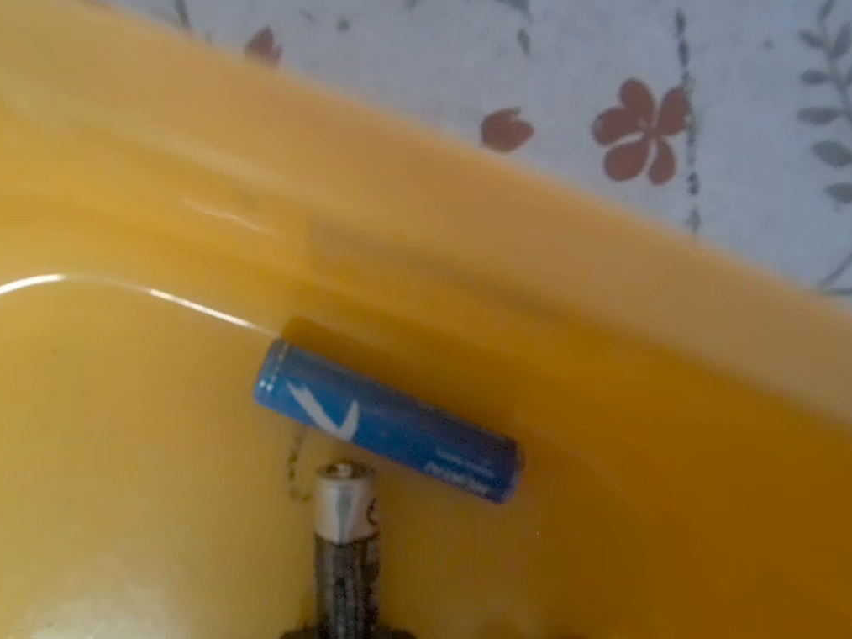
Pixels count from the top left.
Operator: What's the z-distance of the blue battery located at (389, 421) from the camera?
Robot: 0.087 meters.
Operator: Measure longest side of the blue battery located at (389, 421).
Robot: 0.044 meters.
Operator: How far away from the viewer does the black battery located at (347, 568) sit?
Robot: 0.087 meters.
